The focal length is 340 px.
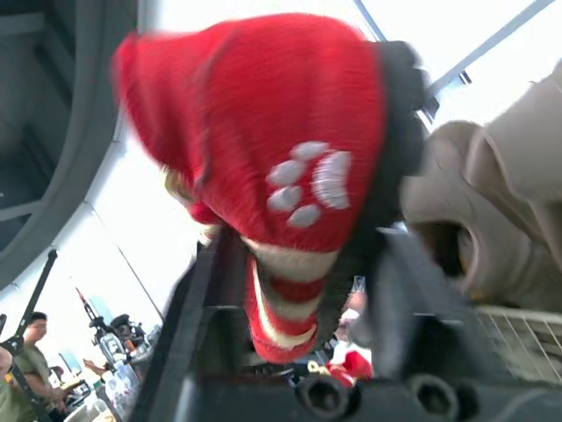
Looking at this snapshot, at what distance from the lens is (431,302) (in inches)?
2.47

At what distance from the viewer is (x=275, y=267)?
3.04 inches

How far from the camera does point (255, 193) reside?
2.48 inches

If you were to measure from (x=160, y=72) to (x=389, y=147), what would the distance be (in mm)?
45

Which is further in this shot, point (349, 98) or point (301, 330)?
point (301, 330)

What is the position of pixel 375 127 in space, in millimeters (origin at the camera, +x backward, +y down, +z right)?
(-62, -15, 17)

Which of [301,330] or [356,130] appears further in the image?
[301,330]

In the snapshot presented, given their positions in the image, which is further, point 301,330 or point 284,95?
point 301,330

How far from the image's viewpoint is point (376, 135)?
6.2 cm

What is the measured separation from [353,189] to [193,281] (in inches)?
1.37

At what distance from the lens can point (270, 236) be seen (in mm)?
68

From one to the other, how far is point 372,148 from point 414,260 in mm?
26

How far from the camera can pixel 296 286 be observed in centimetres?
8.3

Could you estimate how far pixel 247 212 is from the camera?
65 mm

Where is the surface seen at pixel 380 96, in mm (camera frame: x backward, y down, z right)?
(-63, -21, 18)

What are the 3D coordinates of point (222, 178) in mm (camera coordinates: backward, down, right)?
(-63, -6, -11)

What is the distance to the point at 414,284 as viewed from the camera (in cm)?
6.6

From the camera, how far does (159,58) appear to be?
61 millimetres

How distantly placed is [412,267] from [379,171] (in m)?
0.020

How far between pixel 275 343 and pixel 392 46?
0.303 feet
